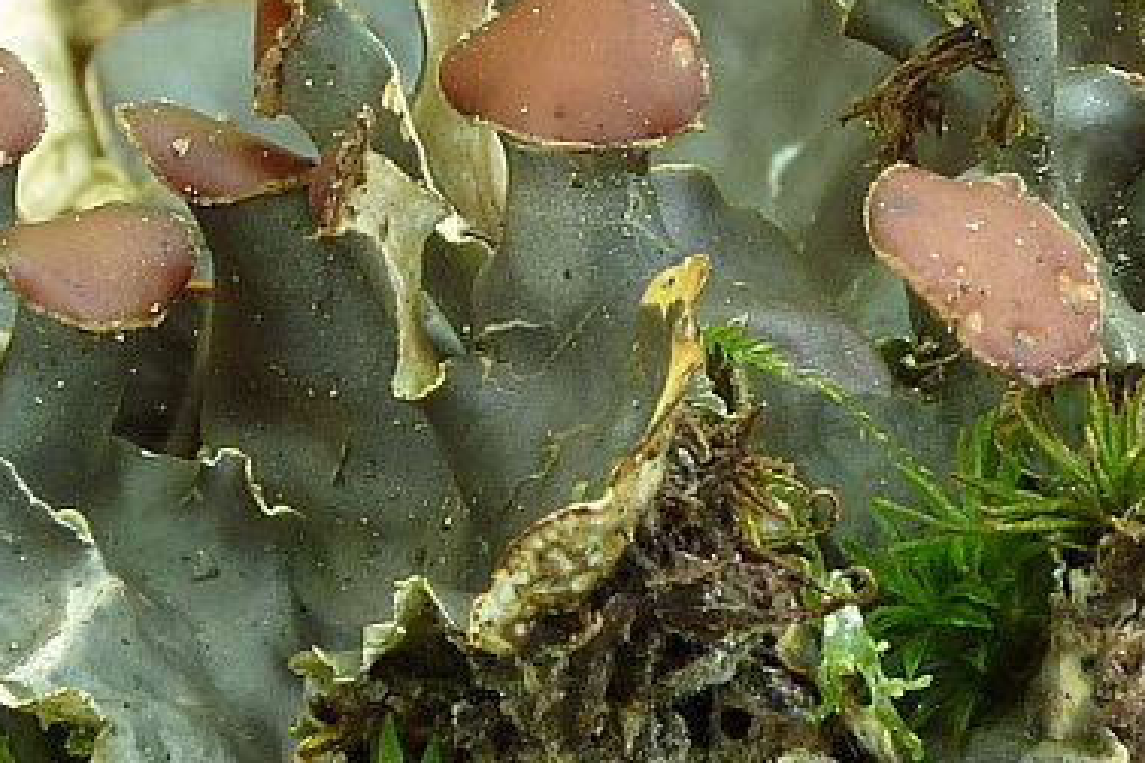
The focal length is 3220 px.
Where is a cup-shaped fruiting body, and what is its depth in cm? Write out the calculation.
Pixel: (307, 358)
Endpoints: (228, 128), (386, 613)
Size in the image = sqrt((386 - 228)^2 + (613 - 128)^2) = 510 px
Physical size: about 1.4 cm
Depth = focal length * physical size / size in the image = 3220 * 1.4 / 510 = 8.8 cm
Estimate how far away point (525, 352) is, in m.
0.09
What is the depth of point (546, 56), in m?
0.08
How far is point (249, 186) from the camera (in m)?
0.09
